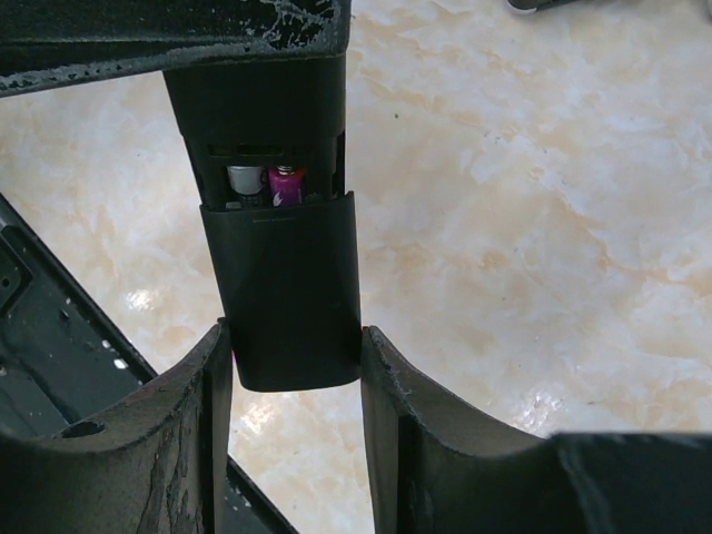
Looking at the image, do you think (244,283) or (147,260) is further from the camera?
(147,260)

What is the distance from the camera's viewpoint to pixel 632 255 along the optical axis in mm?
286

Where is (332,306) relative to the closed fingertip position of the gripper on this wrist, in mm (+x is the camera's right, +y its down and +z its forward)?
(10, -10, -11)

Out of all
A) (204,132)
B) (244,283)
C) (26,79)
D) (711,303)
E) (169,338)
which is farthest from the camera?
(169,338)

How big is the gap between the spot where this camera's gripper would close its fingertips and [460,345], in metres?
0.171

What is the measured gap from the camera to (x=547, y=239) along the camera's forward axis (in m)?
0.293

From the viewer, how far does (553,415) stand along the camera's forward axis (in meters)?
0.287

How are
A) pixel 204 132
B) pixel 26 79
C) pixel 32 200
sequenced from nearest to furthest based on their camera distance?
pixel 26 79
pixel 204 132
pixel 32 200

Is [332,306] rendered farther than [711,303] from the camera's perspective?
No

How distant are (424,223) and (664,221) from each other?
13.2 centimetres

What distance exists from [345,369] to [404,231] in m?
0.168

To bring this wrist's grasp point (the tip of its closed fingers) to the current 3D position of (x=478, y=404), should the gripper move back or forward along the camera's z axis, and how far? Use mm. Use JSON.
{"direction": "forward", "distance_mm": 146}

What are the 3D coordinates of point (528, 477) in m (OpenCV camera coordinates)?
(0.014, 0.017, 0.041)

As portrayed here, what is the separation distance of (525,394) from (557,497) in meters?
0.274

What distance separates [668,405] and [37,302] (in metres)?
0.418

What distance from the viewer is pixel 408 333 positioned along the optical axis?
30.1 centimetres

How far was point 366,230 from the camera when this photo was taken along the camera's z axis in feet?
1.012

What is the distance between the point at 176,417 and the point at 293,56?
6.7 cm

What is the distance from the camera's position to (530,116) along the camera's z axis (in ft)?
0.977

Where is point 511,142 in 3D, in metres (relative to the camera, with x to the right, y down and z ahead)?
(0.092, -0.075, 0.299)

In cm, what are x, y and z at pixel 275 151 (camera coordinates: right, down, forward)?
(-1.9, -2.7, 11.1)

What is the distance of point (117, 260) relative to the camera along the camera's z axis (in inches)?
13.12

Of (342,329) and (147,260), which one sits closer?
(342,329)

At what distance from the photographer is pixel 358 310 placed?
14.4 centimetres

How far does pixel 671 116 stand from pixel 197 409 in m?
0.310

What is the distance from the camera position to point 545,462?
0.124 ft

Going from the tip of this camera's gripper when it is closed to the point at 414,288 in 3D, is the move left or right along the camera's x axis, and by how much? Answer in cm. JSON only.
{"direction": "right", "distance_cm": 5.3}
